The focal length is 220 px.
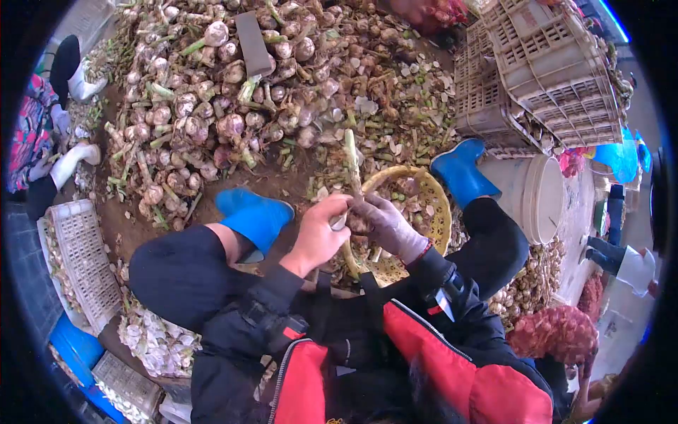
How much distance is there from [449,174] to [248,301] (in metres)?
0.61

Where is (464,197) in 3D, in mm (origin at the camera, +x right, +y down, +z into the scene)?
(349, -18, 525)

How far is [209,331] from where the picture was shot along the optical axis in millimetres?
230

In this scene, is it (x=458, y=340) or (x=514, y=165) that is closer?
(x=458, y=340)

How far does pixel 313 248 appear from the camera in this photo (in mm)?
295

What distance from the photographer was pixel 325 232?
11.86 inches

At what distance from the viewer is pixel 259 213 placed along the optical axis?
0.47 meters

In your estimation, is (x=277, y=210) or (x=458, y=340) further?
(x=277, y=210)

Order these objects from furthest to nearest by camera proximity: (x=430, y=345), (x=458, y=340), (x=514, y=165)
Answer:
(x=514, y=165)
(x=458, y=340)
(x=430, y=345)

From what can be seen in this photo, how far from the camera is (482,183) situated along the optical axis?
516 mm

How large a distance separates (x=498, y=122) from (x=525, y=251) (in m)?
0.39

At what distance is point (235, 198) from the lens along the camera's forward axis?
525 mm

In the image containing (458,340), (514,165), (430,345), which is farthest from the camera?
(514,165)

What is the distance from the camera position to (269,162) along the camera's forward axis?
1.945 ft

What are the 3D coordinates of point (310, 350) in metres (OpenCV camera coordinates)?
(-0.029, 0.159, 0.197)

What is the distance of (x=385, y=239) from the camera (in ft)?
1.10

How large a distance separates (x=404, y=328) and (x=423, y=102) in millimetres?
683

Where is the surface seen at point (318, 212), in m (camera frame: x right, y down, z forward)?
(-0.027, 0.011, 0.305)

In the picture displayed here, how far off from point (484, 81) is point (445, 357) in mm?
741

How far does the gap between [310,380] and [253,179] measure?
550mm

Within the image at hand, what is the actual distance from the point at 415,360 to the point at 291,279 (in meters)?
0.20

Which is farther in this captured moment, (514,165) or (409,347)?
(514,165)

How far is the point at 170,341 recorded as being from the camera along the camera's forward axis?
0.50m
